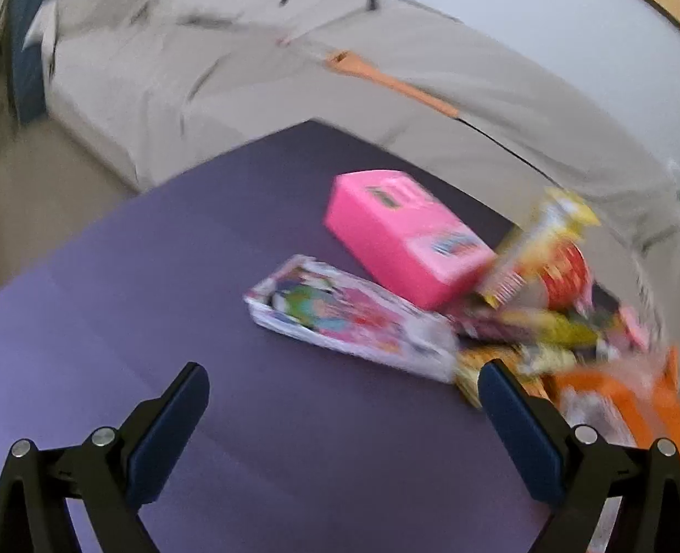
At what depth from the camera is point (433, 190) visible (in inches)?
15.10

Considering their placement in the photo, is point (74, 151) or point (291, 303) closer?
point (291, 303)

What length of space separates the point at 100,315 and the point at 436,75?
38.91 inches

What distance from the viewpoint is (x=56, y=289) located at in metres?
0.144

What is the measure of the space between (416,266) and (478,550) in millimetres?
169

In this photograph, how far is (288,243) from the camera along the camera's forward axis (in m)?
0.233

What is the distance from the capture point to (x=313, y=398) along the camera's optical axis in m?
0.160

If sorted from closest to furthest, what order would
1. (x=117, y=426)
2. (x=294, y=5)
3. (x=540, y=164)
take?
1. (x=117, y=426)
2. (x=540, y=164)
3. (x=294, y=5)

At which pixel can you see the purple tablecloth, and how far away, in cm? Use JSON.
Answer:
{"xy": [137, 320], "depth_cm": 15.4}

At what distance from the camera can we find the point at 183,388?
8.8 cm

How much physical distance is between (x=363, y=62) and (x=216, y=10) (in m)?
0.743

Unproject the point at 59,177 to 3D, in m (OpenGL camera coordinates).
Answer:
(-0.994, 0.349, -0.850)

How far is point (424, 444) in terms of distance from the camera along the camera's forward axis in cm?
15.8

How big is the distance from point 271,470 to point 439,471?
8.5cm

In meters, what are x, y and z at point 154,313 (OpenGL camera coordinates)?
(-0.099, -0.020, -0.161)

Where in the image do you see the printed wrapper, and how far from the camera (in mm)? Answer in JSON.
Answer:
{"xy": [346, 320], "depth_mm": 174}

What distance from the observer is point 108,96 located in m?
0.653

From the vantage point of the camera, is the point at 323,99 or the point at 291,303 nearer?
the point at 291,303

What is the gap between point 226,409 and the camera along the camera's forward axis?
141mm

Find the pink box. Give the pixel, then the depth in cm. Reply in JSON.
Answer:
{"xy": [401, 234], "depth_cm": 20.7}
